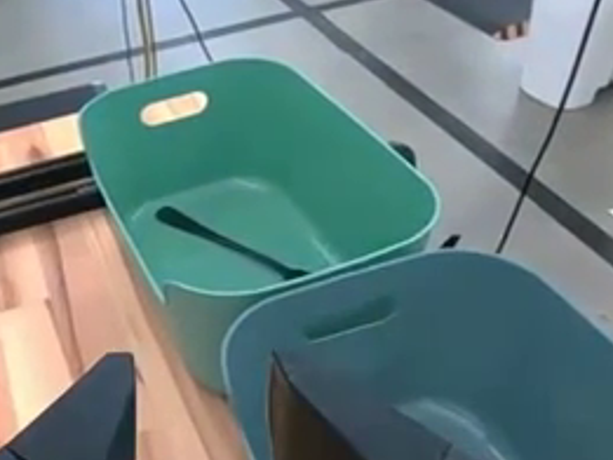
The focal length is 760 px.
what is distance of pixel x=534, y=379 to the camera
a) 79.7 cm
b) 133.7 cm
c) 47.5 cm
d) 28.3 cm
c
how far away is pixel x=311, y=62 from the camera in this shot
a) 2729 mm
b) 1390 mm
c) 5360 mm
a
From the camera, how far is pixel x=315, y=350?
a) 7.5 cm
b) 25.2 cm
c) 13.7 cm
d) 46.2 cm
d
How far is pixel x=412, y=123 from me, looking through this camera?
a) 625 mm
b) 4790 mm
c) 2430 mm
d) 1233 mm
c
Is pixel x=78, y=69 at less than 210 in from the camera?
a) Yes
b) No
a
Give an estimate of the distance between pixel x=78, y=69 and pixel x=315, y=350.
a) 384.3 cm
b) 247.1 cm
b
